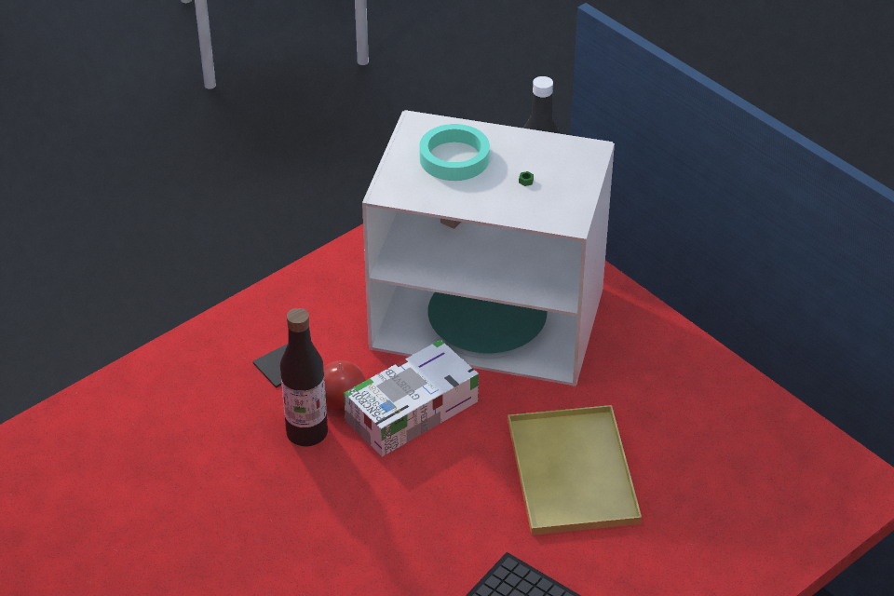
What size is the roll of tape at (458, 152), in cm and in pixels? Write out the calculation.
Physical span ≈ 9.9 cm
Edges: (419, 152), (489, 152)
Span in the image = 489 - 419 = 70 px
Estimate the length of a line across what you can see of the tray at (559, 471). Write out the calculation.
Physical span ≈ 15.3 cm
Edges: (520, 480), (624, 458)
Span in the image = √((624 - 520)² + (480 - 458)²) = 106 px
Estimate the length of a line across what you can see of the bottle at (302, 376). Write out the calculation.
Physical span ≈ 5.8 cm
Edges: (282, 378), (323, 375)
Span in the image = √((323 - 282)² + (378 - 375)²) = 41 px
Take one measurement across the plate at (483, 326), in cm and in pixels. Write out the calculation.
Physical span ≈ 16.8 cm
Edges: (428, 317), (536, 336)
Span in the image = √((536 - 428)² + (336 - 317)²) = 110 px
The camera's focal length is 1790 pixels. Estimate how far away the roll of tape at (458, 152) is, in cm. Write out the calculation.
Depth = focal length × physical span / span in the image = 1790 × 9.9 / 70 = 253.2 cm
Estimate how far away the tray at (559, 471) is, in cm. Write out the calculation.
Depth = focal length × physical span / span in the image = 1790 × 15.3 / 106 = 258.4 cm
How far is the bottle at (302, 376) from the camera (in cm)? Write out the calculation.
Depth = focal length × physical span / span in the image = 1790 × 5.8 / 41 = 253.2 cm
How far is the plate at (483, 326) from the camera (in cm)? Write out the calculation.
Depth = focal length × physical span / span in the image = 1790 × 16.8 / 110 = 273.4 cm
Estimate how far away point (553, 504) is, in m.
2.48
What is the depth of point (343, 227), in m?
3.96
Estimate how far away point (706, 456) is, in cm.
254.9
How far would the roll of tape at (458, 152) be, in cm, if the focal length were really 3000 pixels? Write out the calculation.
Depth = focal length × physical span / span in the image = 3000 × 9.9 / 70 = 424.3 cm
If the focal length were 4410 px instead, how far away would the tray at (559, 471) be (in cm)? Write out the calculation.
Depth = focal length × physical span / span in the image = 4410 × 15.3 / 106 = 636.5 cm
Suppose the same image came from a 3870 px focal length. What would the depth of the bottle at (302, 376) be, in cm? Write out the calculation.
Depth = focal length × physical span / span in the image = 3870 × 5.8 / 41 = 547.5 cm
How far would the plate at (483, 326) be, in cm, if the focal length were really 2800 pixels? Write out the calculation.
Depth = focal length × physical span / span in the image = 2800 × 16.8 / 110 = 427.6 cm
